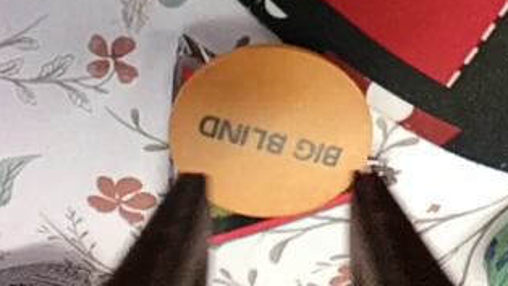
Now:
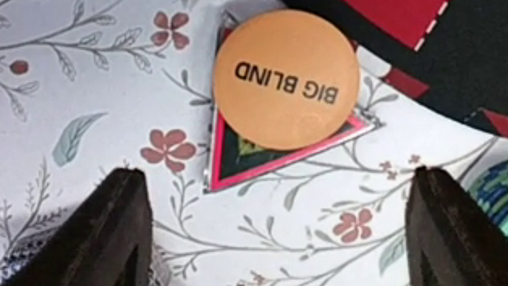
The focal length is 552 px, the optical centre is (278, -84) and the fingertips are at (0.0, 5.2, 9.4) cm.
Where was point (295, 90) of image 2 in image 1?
[283, 151]
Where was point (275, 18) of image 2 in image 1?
[254, 57]
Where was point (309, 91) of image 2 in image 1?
[303, 151]
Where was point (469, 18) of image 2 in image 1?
out of view
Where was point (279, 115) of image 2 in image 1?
[261, 180]
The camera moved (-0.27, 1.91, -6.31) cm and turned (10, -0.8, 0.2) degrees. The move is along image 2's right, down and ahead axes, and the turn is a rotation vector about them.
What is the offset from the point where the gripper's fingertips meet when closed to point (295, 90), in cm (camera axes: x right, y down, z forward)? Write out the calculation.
Same point in image 1: (283, 151)
Lens distortion: significant, but it mostly cancels in the depth
Corrected for the turn = (283, 151) rotated by (-10, 0.8, -0.2) degrees = (293, 275)
Parallax in y = 275 - 90 = 185 px
Pixels from centre = 275 - (-84) = 359 px
Depth = (focal length × move down - pixels from centre × move ahead) / parallax = (552 × 1.91 - 359 × (-6.31)) / 185 = (1054.32 - (-2265.29)) / 185 = 3319.61 / 185 = 17.9 cm
Right of the camera ≈ 0.6 cm
Down from the camera ≈ 5.8 cm
Offset = (right, down, depth) - fingertips = (0.6, 5.8, 17.9) - (0.0, 5.2, 9.4) = (0.6, 0.6, 8.5) cm
Is that point where the fingertips would close? no
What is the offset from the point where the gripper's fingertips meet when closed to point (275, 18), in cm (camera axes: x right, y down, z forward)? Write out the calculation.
Same point in image 1: (254, 57)
Lens distortion: small
Corrected for the turn = (254, 57) rotated by (-10, 0.8, -0.2) degrees = (261, 166)
Parallax in y = 166 - 18 = 148 px
Pixels from centre = 166 - (-84) = 250 px
Depth = (focal length × move down - pixels from centre × move ahead) / parallax = (552 × 1.91 - 250 × (-6.31)) / 148 = (1054.32 - (-1577.5)) / 148 = 2631.82 / 148 = 17.8 cm
Right of the camera = (x - centre x) × depth / focal length = (275 - 278) × 17.8 / 552 = -0.1 cm
Down from the camera = (y - centre y) × depth / focal length = (18 - (-84)) × 17.8 / 552 = 3.3 cm
Offset = (right, down, depth) - fingertips = (-0.1, 3.3, 17.8) - (0.0, 5.2, 9.4) = (-0.1, -1.9, 8.4) cm
Is that point where the fingertips would close? no
